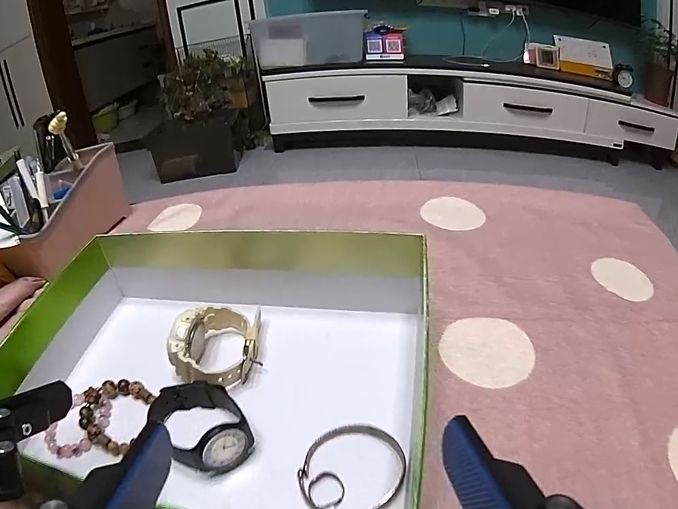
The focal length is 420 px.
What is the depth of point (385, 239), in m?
0.281
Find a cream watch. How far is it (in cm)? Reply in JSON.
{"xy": [199, 324], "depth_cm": 29.6}
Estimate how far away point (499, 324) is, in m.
0.303
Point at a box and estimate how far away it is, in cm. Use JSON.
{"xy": [343, 302], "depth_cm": 32.6}
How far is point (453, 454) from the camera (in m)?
0.108
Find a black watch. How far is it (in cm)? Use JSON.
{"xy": [226, 447], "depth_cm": 22.7}
